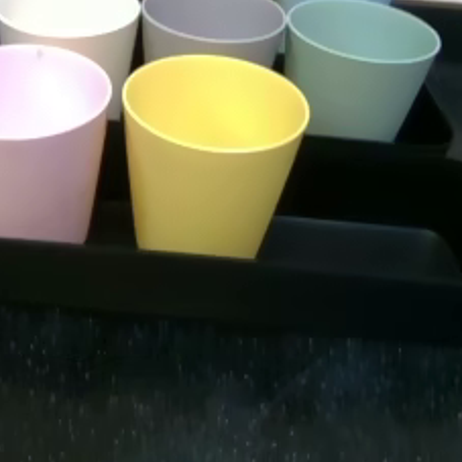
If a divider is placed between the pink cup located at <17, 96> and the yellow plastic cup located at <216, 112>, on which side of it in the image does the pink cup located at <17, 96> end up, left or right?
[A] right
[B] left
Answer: B
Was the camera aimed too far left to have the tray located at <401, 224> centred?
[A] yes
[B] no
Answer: A
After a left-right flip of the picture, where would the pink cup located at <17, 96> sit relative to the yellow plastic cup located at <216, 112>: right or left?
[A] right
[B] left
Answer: A
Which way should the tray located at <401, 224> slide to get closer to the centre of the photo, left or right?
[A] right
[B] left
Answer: B
